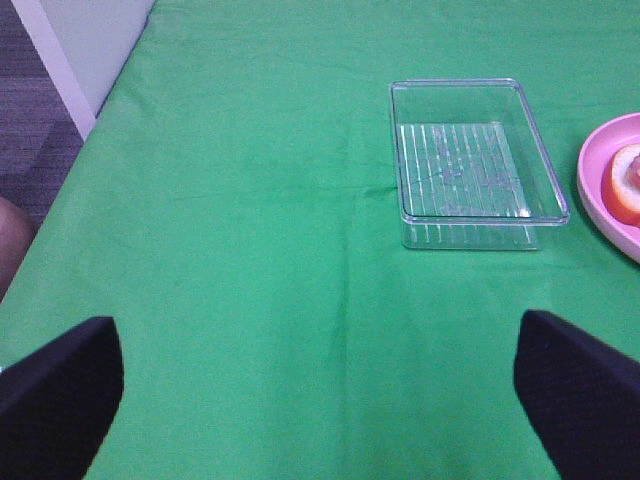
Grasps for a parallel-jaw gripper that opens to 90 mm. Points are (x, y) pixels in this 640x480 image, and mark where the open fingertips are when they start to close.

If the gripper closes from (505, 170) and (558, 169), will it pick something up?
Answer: Yes

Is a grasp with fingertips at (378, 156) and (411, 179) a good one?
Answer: No

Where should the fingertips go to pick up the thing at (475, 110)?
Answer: [[496, 135], [544, 136]]

